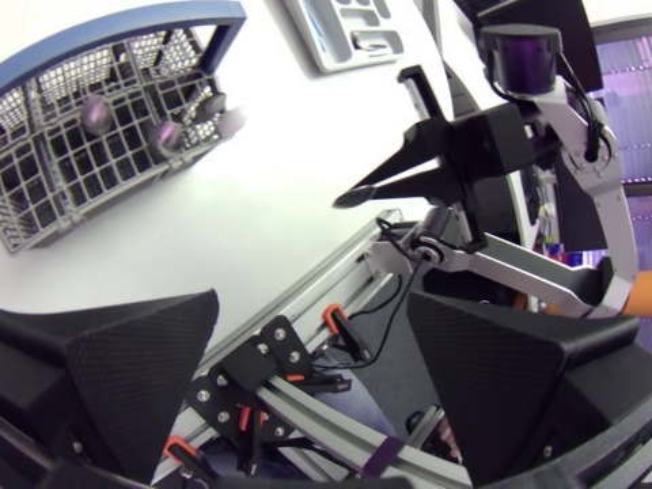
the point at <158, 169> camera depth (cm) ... 20.4
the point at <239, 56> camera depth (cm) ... 36.6
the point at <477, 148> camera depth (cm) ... 20.0
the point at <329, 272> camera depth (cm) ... 41.9
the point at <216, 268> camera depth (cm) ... 35.6
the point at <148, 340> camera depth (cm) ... 6.3
